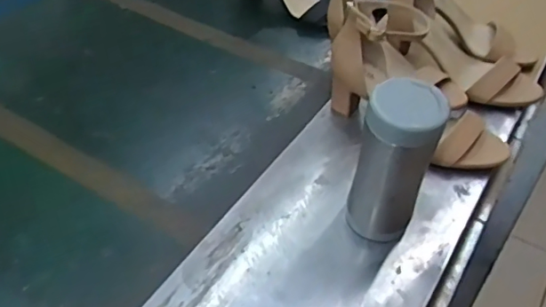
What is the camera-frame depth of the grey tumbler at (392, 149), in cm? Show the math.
Opposite edges: (421, 81), (362, 237)
Physical size across the view ≈ 16.4 cm
Apparent size = √((421 − 362)² + (237 − 81)²) = 167 px
Focal length ≈ 540 px
Depth = focal length × physical size ÷ apparent size = 540 × 16.4 ÷ 167 = 53.0 cm
